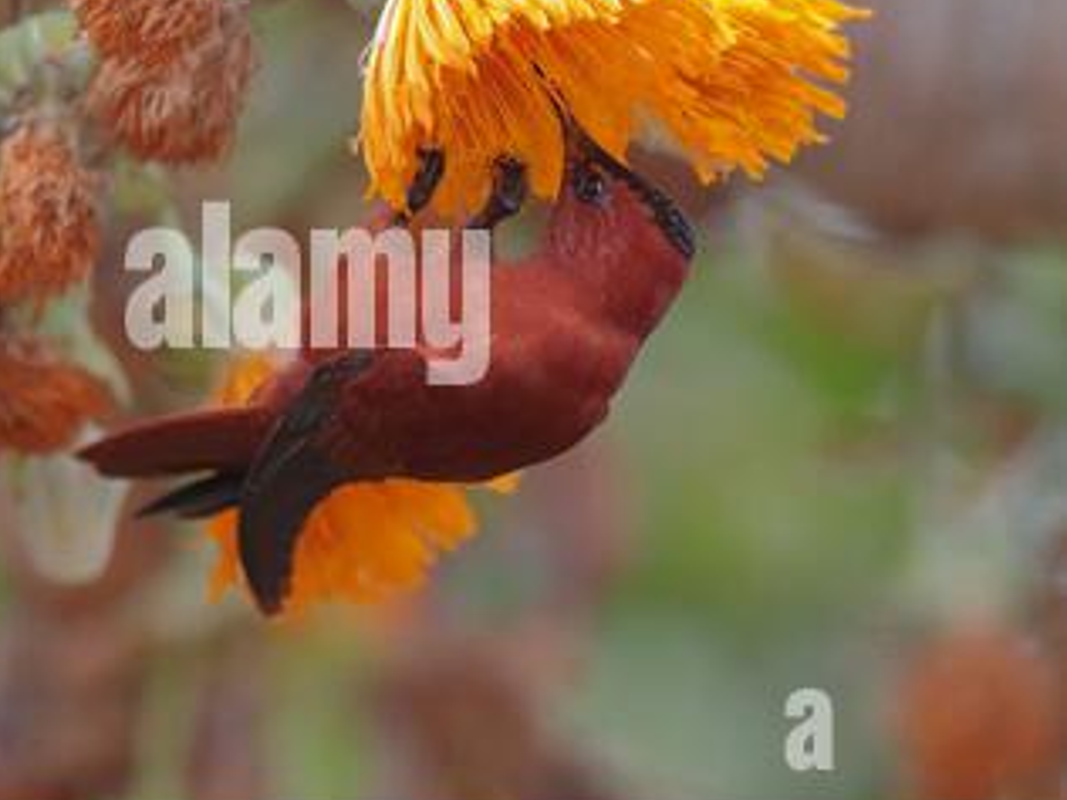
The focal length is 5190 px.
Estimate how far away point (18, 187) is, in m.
0.80
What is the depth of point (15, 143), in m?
0.80
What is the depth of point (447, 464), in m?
0.77
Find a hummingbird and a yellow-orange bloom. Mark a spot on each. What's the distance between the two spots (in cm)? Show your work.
Hummingbird: at (410, 413), depth ≈ 76.4 cm
Yellow-orange bloom: at (568, 38), depth ≈ 75.4 cm
Difference across the image ≈ 5.9 cm
Depth difference = 76.4 - 75.4 = 1.0 cm
Straight-line distance = sqrt(difference across the image^2 + depth difference^2) = sqrt(5.9^2 + 1.0^2) = 6.0 cm
